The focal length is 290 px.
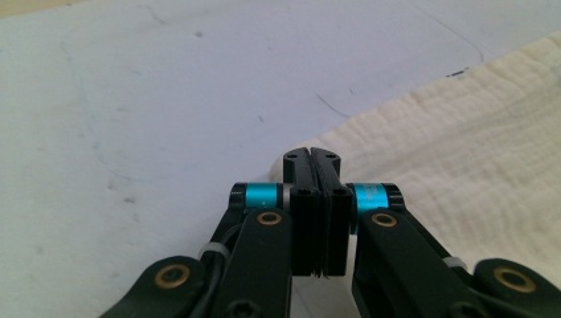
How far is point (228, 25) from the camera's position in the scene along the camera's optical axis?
232 millimetres

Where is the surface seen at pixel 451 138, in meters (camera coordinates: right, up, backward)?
(0.098, 0.012, -0.164)

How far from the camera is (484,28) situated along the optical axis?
24.4 centimetres

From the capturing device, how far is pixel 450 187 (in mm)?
148

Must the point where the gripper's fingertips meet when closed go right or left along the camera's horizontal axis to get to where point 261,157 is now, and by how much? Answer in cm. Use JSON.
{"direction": "left", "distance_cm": 2.0}

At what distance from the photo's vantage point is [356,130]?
6.64 inches

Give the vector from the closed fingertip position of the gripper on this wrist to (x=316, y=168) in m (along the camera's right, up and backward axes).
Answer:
(0.003, 0.004, 0.017)

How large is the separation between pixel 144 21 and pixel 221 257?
0.24 meters

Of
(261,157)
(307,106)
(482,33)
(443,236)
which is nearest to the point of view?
(443,236)

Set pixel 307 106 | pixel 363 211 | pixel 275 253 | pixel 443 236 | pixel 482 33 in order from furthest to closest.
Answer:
pixel 482 33, pixel 307 106, pixel 443 236, pixel 363 211, pixel 275 253

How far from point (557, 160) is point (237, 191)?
191mm

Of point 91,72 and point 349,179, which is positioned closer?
point 349,179

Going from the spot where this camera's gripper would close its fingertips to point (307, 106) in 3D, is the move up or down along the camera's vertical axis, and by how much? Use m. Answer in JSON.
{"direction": "up", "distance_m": 0.041}

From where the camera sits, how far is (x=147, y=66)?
0.20m

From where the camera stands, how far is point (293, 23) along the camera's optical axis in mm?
238

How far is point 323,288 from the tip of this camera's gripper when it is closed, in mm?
50

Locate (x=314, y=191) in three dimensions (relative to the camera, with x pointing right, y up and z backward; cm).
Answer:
(1.0, -0.9, -8.3)

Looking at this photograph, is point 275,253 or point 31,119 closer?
point 275,253

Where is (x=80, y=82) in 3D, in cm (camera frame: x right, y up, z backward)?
(-13.4, 5.1, -19.0)

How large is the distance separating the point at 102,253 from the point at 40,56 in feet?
0.54

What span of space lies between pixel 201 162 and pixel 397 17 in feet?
0.70

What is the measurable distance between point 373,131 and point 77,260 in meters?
0.16

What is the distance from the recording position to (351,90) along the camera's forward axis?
0.636ft

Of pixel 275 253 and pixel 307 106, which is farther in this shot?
pixel 307 106

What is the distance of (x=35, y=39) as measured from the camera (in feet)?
0.70

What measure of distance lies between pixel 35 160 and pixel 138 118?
0.06 metres

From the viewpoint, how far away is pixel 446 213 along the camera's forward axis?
5.66 inches
